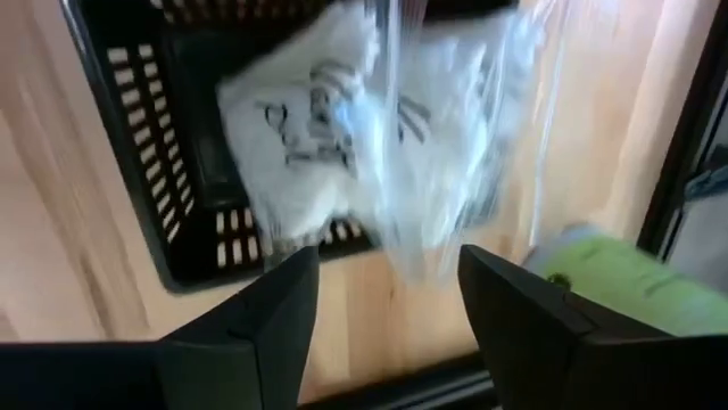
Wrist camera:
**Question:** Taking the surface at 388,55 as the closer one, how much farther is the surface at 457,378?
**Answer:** 0.167 m

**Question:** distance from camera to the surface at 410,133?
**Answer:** 0.131 m

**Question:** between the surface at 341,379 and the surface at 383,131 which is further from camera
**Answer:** the surface at 341,379

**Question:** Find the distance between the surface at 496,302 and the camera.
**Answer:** 0.084 m

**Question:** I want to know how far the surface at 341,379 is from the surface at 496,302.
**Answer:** 0.225 m

